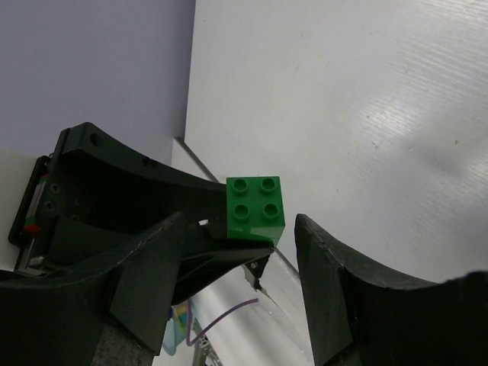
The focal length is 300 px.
- How far away along the pointing direction is the studded green lego @ column 255, row 200 from the gripper fingertips? A rough figure will do. Answer in a sentence.
- The studded green lego @ column 255, row 200 is 2 centimeters ahead.
- Is the arm lined up on the studded green lego @ column 255, row 200, give or take 3 centimeters? Write 1 for yes and 0 for no.
- 1
